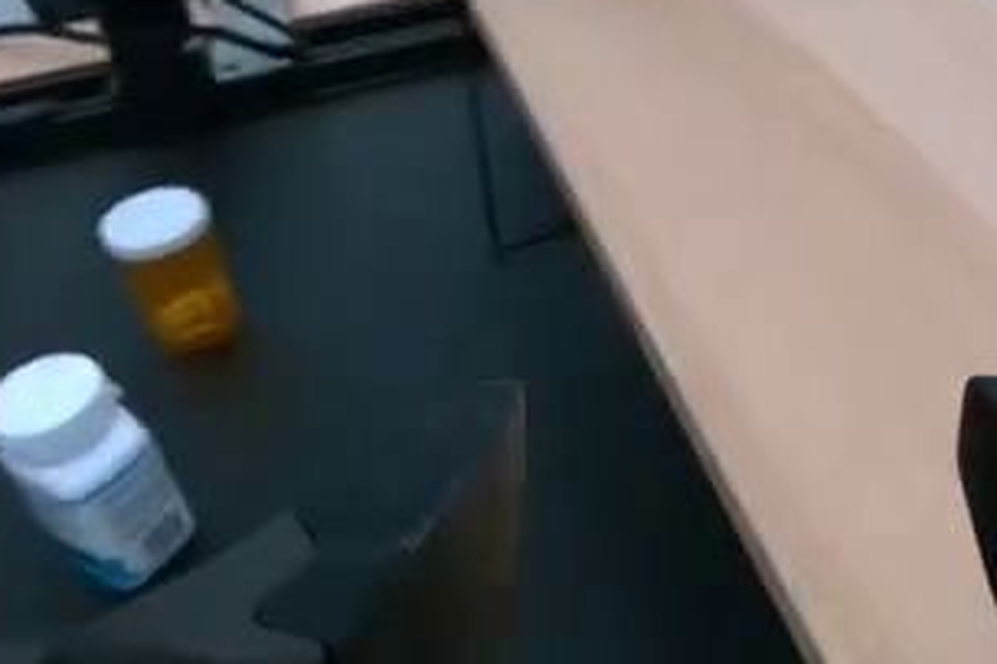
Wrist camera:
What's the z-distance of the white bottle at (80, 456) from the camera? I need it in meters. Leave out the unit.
0.364

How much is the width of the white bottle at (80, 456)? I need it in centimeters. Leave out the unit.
4.7

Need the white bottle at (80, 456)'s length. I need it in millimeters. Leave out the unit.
87

